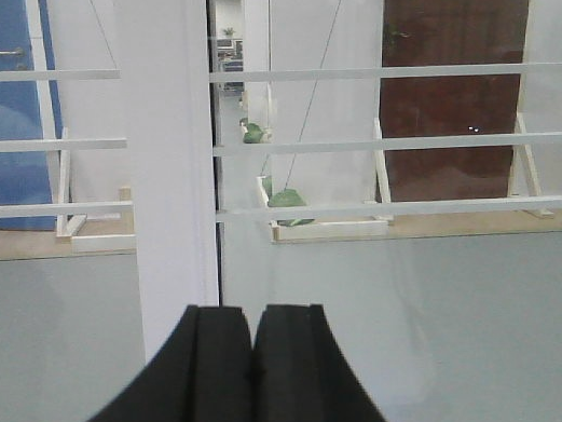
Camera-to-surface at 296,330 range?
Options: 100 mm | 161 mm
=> 100 mm
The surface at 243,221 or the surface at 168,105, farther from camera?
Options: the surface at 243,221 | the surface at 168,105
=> the surface at 243,221
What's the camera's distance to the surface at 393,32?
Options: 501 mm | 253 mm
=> 501 mm
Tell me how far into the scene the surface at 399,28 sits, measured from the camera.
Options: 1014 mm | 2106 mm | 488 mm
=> 488 mm
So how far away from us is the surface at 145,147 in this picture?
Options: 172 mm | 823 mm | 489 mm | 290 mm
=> 489 mm
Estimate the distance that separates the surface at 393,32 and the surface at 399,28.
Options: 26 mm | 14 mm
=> 14 mm
